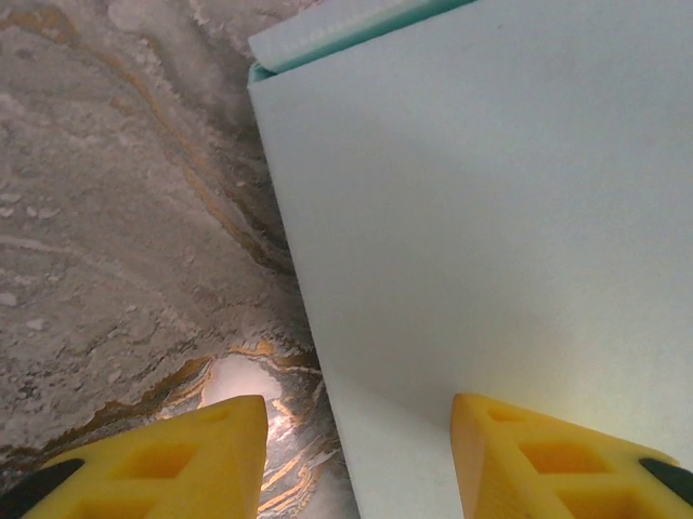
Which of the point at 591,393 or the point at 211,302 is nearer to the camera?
the point at 591,393

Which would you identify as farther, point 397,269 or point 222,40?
point 222,40

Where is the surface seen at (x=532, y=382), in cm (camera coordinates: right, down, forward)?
(3.7, 2.5, 8.6)

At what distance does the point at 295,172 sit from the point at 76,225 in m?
0.05

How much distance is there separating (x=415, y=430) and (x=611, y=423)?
40mm

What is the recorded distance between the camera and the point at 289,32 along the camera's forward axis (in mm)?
75

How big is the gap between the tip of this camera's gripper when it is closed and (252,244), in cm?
5.1

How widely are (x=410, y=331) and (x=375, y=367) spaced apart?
11mm

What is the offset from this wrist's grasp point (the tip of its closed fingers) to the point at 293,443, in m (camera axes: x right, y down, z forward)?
(-0.018, 0.018, 0.030)

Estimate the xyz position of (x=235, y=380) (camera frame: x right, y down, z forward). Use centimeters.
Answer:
(-3.0, 3.1, 11.1)

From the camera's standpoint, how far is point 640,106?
0.241 feet

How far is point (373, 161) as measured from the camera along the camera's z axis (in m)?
0.08

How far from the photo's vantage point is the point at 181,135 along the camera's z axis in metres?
0.10

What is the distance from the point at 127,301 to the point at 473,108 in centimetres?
8.4

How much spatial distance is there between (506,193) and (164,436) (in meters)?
0.08

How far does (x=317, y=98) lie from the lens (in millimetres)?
78

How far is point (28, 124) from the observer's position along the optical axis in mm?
83

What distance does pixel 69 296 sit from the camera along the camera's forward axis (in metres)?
0.09

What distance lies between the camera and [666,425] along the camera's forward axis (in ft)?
0.28

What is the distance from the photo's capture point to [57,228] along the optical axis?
0.284 ft

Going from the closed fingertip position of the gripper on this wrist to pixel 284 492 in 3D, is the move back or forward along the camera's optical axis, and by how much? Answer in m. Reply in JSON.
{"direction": "forward", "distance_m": 0.028}

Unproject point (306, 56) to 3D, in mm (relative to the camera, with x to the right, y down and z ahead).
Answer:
(-8, -37, 78)

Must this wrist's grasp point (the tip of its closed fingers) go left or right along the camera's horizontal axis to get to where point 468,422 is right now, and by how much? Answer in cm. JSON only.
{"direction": "right", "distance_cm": 2.1}

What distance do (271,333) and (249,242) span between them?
26 millimetres
